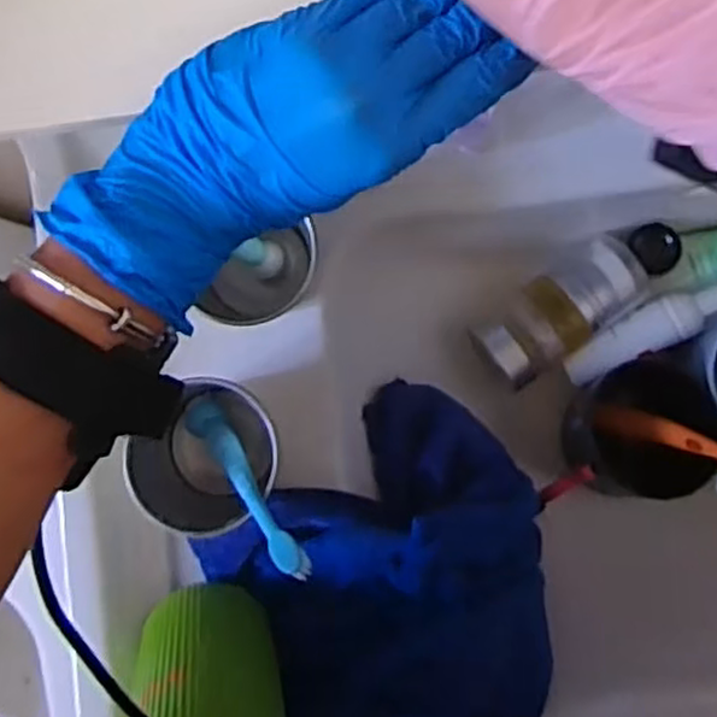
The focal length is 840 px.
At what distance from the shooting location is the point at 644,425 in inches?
22.04

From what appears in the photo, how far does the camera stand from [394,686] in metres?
0.461

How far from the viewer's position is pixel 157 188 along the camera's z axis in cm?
26.4

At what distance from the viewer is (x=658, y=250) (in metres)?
0.572

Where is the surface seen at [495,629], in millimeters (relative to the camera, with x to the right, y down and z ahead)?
(74, 144, 473)

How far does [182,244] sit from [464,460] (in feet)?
1.030

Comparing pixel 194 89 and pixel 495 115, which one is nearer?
pixel 194 89

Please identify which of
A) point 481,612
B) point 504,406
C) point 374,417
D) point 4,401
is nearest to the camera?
point 4,401

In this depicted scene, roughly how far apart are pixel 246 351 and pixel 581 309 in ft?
0.756

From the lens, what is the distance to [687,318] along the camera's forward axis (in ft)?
1.900

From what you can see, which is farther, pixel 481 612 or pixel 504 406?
pixel 504 406

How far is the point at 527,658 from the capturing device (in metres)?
0.485

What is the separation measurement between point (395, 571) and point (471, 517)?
58 millimetres

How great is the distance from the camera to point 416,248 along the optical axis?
53.7 centimetres

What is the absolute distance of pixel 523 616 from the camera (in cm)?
48.9

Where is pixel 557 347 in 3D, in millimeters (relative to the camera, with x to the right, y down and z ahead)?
(135, -8, 576)

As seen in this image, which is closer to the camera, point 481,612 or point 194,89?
point 194,89

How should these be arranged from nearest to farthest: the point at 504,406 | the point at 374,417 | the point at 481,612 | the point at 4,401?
the point at 4,401 → the point at 481,612 → the point at 374,417 → the point at 504,406

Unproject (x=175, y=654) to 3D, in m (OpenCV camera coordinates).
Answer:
(-0.096, 0.153, 0.459)

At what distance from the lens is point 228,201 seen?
0.873 ft

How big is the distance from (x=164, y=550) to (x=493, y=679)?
0.197 m

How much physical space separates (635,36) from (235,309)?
34.2cm

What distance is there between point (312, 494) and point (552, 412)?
7.98 inches
